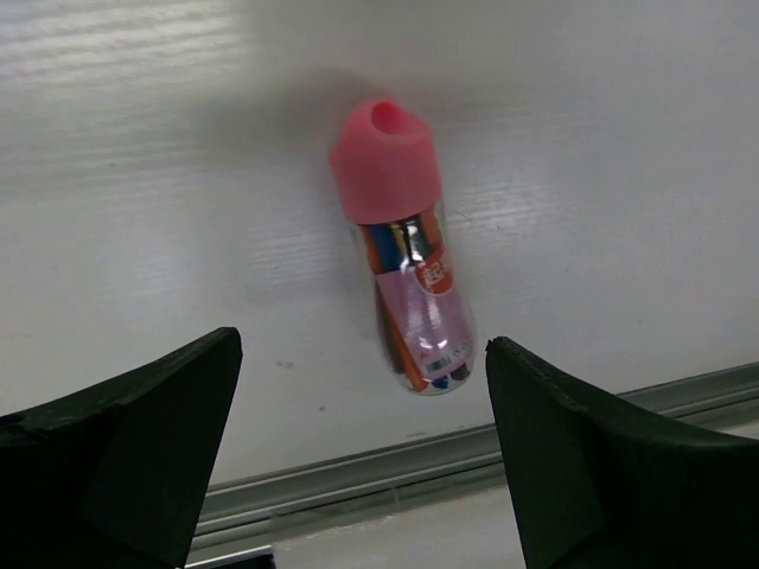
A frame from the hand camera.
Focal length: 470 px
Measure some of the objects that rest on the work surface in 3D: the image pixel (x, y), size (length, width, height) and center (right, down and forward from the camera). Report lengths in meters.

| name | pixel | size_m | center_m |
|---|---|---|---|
| pink pencil bottle | [383, 161] | [0.128, 0.044, 0.045] | [0.012, -0.015, 0.207] |

